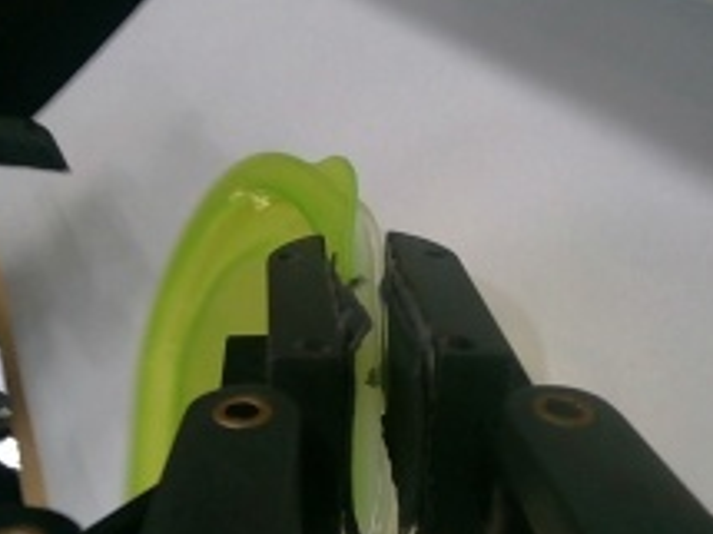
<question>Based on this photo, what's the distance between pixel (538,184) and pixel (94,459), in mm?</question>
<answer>185</answer>
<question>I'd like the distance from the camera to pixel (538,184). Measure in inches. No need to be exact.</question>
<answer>8</answer>
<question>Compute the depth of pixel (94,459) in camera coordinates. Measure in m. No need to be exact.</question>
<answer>0.26</answer>
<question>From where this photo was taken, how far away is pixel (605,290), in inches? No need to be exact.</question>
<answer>7</answer>
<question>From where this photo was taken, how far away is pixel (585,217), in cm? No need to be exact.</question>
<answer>20</answer>
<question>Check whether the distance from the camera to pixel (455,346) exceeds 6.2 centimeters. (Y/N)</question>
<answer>Y</answer>
